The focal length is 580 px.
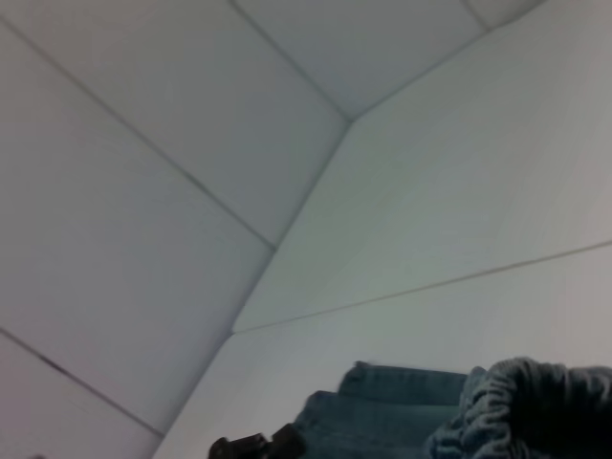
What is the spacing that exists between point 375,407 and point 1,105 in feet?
2.27

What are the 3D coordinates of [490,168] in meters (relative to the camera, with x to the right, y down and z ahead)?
(0.204, -0.072, 0.669)

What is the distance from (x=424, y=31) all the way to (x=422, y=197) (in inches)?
15.36

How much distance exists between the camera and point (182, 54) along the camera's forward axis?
1.04 metres

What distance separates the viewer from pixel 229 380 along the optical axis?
83.5cm

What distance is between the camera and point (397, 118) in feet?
3.47

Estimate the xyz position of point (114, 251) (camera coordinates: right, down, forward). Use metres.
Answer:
(-0.304, 0.031, 0.894)

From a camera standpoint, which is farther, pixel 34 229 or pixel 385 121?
pixel 385 121

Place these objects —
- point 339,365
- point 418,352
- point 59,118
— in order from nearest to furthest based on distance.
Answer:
point 418,352 → point 339,365 → point 59,118

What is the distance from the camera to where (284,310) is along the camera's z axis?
33.64 inches

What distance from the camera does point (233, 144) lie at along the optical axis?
1.06 m

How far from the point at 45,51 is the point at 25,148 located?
0.16m

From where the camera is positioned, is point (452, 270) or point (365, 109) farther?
point (365, 109)

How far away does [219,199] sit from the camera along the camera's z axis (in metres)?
1.02

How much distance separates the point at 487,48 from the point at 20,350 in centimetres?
82.9

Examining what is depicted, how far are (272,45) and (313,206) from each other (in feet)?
1.11

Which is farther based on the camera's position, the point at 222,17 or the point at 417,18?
the point at 222,17

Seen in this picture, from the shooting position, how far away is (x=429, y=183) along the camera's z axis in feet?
2.51

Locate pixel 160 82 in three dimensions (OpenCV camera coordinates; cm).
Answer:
(-26.1, -25.5, 100.1)

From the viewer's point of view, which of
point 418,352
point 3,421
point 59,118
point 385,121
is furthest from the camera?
point 385,121

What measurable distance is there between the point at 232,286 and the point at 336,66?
478 millimetres

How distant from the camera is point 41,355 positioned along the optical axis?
0.81 m

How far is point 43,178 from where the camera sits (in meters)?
0.86
